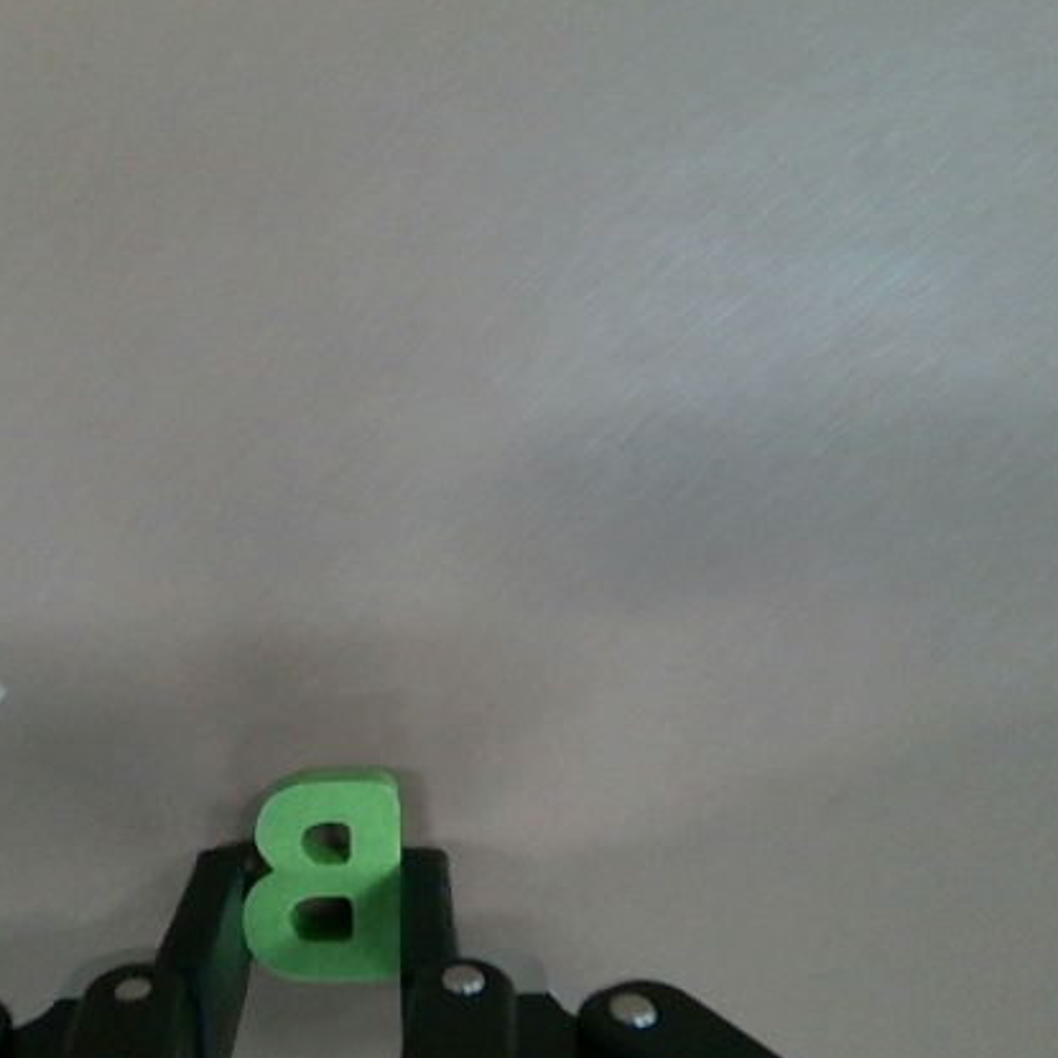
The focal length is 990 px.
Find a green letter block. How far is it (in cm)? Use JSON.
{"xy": [325, 911], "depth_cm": 15.4}
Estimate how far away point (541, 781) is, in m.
0.157
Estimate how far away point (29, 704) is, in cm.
15.8
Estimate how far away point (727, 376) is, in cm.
15.6
